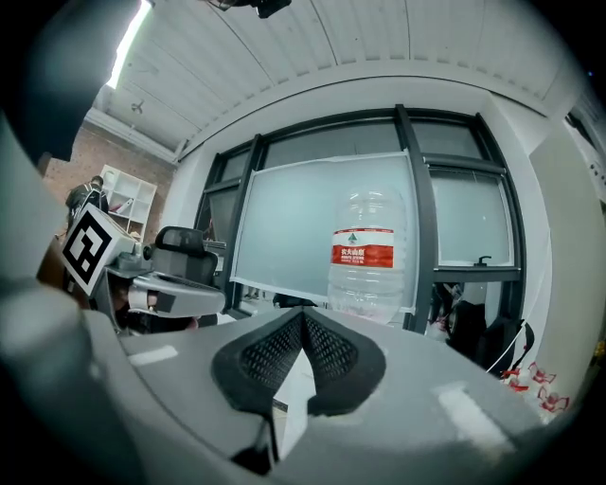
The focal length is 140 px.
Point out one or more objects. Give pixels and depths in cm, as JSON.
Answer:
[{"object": "bottle", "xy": [367, 256], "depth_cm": 33.9}]

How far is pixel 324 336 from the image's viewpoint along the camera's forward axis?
0.074 metres

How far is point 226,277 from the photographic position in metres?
1.346

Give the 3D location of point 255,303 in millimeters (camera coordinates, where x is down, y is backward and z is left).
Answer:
(659, -1331, 472)

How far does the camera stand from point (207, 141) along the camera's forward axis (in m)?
1.702

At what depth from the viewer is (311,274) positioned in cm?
108.3

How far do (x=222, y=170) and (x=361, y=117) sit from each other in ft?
6.644

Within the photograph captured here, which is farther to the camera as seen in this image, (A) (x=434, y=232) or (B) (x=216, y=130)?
(B) (x=216, y=130)

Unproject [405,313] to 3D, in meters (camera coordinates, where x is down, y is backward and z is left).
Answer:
(0.509, -0.783, -0.701)

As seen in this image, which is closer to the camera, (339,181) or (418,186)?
(418,186)

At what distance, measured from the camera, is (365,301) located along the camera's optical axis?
33.7 cm

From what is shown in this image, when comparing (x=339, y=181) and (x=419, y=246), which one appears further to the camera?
(x=339, y=181)

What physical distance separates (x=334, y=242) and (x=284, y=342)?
374 millimetres

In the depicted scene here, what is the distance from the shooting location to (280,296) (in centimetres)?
122.4

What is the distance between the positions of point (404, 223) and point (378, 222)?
4.12 inches

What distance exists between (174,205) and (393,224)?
2610mm

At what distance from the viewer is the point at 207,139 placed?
5.569 ft

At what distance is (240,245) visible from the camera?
1.431 m
